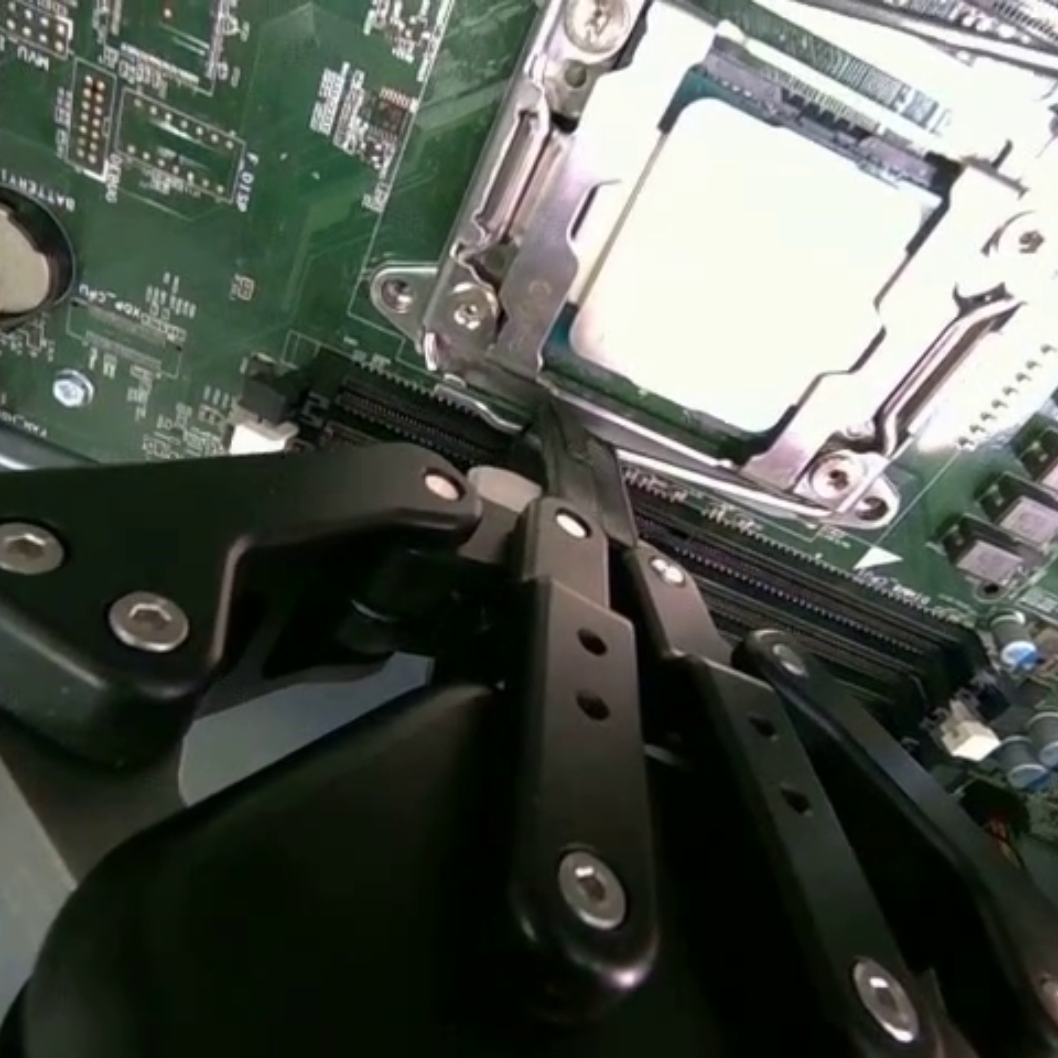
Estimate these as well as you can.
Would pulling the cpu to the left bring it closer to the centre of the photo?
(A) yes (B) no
(A)
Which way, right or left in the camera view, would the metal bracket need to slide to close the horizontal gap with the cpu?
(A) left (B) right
(B)
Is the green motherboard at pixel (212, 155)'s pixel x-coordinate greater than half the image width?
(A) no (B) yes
(A)
